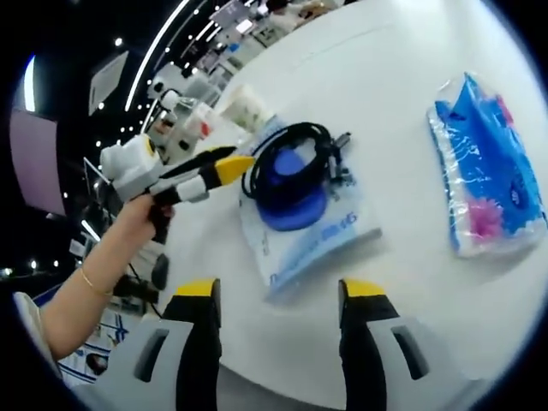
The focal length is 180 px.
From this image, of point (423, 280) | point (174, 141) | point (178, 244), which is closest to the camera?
point (423, 280)

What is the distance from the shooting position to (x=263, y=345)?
136 mm

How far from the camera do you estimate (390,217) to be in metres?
0.12

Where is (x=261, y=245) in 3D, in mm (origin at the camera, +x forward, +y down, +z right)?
(180, 44, -16)

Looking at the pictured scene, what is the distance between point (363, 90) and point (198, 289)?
0.26 metres

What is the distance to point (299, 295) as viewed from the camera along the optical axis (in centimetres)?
13.9

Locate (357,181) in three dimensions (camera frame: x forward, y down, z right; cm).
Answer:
(14.6, -1.8, 6.9)

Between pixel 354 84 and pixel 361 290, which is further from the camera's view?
pixel 354 84

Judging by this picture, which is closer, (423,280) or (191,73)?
(423,280)

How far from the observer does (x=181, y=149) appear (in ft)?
14.02

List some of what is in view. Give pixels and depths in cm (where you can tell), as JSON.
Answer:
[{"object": "tissue pack", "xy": [487, 172]}, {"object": "packet", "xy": [312, 227], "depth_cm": 15.2}, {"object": "cup", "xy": [248, 108], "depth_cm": 24.4}]

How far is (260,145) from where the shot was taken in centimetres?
23.8

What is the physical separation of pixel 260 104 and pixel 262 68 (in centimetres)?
41.9

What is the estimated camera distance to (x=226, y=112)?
0.788 feet

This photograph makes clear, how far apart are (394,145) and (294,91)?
0.23 m

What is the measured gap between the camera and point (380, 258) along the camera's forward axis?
10.9 cm

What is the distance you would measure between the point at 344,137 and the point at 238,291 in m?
0.20

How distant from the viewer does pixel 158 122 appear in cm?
375.8
